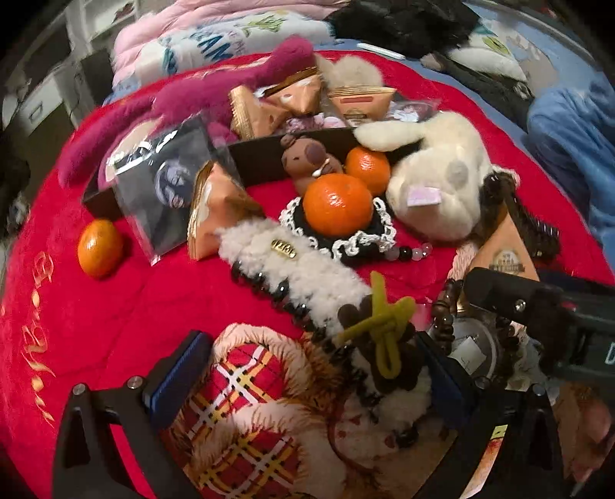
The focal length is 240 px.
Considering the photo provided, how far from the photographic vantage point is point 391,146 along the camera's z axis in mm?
130

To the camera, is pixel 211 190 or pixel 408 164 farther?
pixel 408 164

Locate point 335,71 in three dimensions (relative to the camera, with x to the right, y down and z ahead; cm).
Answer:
(2.6, -18.5, 16.8)

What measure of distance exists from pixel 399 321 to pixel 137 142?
0.204 metres

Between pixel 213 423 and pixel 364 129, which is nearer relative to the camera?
pixel 213 423

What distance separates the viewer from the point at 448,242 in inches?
5.41

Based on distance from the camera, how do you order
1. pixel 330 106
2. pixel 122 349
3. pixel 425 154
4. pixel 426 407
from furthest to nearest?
pixel 330 106 → pixel 425 154 → pixel 122 349 → pixel 426 407

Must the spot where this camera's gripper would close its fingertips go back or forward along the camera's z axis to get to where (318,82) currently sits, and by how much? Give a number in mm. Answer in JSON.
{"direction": "forward", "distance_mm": 35}

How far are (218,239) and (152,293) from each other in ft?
0.175

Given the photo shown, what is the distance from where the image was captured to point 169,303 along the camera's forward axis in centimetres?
11.4

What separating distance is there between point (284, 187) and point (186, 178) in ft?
0.225

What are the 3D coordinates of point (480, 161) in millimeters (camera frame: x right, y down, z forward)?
(124, -73, 124)

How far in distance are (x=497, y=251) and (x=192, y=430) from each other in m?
0.175

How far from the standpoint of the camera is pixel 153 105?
0.137m

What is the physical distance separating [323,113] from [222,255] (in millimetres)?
162

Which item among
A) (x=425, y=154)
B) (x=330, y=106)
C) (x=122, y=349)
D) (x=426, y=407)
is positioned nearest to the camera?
(x=426, y=407)

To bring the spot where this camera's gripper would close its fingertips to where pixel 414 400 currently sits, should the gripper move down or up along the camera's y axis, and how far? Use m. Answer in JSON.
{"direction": "down", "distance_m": 0.018}

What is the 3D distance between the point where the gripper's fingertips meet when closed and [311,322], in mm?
40

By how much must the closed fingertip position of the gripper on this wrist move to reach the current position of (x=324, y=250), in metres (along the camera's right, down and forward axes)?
(0.008, -0.041, -0.012)

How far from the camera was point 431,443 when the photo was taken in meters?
0.076

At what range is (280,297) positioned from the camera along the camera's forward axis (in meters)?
0.096

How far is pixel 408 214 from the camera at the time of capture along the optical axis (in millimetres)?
127

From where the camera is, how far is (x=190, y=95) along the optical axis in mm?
136

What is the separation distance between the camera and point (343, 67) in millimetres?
169

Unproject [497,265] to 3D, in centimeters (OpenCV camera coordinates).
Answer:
(9.8, 0.1, 9.2)

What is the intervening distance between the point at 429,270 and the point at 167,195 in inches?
6.48

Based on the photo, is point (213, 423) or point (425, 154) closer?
point (213, 423)
